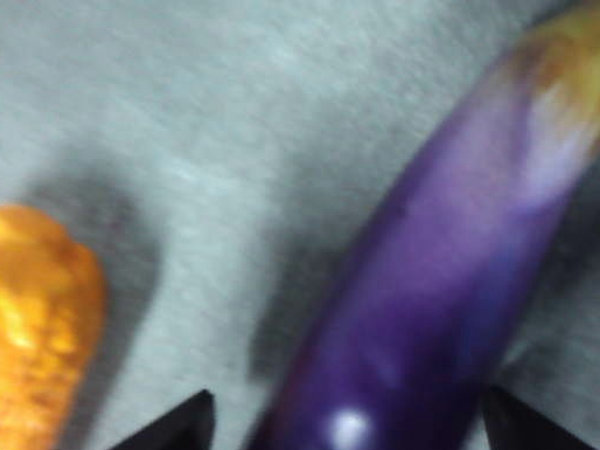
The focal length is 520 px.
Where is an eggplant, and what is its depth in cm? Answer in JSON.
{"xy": [433, 327], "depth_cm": 9.0}
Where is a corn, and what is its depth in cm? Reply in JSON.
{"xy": [19, 351], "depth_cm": 12.0}
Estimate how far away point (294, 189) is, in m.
0.13
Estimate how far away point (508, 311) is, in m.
0.10
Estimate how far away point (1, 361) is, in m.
0.12
